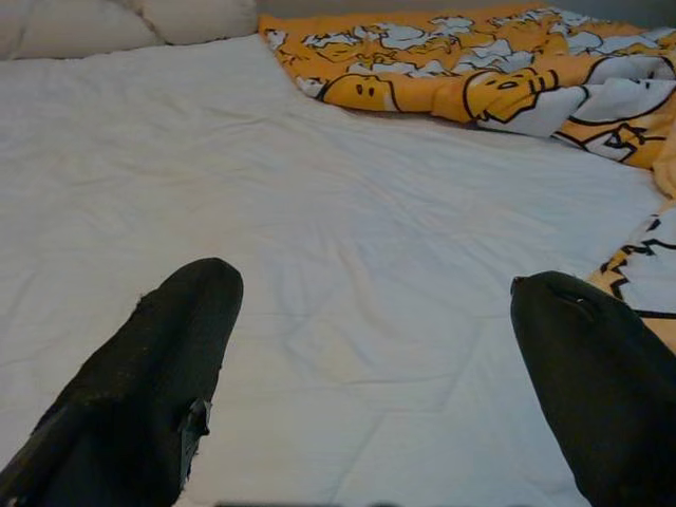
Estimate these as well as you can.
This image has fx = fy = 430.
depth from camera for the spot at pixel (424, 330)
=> 33.4 cm.
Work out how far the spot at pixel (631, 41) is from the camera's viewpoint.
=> 91.8 cm.
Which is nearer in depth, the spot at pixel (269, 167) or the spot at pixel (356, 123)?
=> The spot at pixel (269, 167).
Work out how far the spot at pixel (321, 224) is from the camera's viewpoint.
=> 44.4 cm.
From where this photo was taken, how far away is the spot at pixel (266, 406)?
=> 28.2 cm.
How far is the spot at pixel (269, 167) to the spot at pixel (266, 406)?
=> 33.3 cm.
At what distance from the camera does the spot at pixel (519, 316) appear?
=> 9.8 cm.
